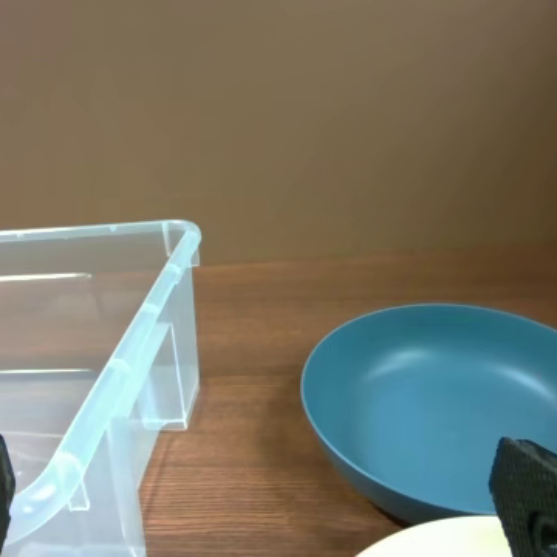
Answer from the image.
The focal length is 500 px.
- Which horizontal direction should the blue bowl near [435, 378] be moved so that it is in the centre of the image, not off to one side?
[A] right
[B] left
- [B] left
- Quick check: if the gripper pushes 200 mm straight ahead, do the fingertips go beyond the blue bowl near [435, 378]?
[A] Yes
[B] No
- [B] No
